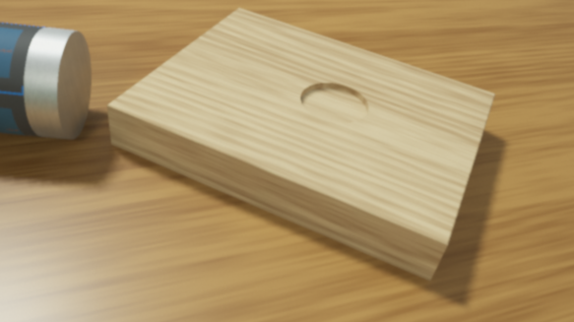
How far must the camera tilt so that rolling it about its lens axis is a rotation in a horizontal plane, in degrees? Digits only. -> 49
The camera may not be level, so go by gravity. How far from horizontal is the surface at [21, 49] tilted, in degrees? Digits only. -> 24
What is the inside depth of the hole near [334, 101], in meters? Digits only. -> 0.004
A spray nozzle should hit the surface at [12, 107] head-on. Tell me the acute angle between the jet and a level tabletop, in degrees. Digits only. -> 7
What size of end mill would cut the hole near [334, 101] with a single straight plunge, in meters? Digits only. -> 0.039
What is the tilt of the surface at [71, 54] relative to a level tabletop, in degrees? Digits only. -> 90
